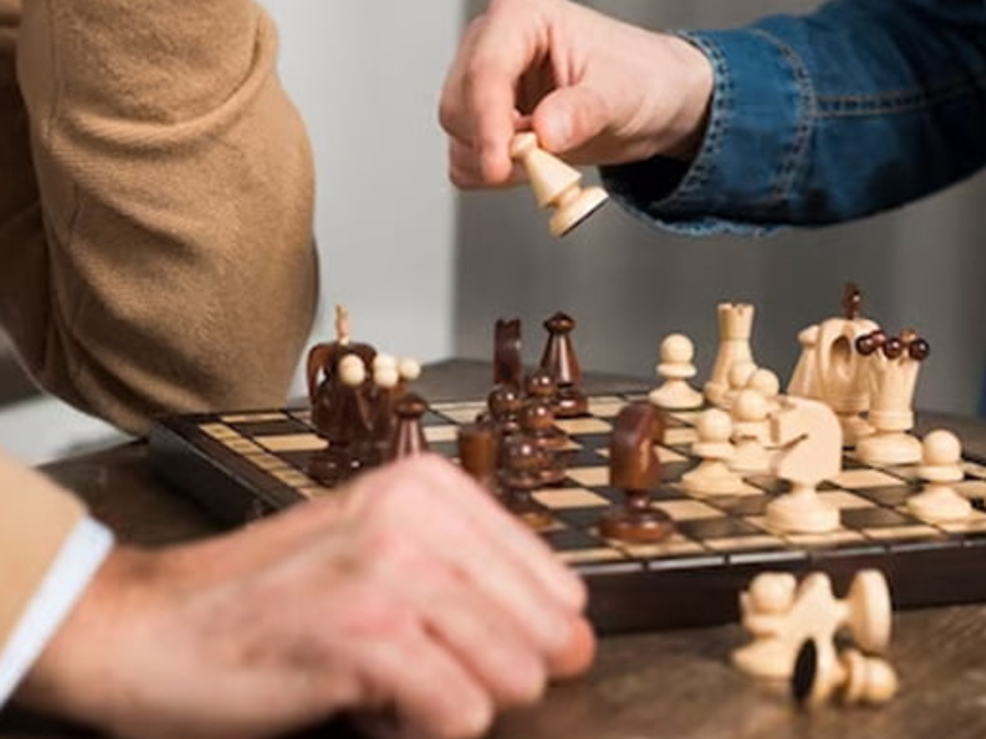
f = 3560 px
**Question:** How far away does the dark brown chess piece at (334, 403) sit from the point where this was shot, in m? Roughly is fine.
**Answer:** 1.3

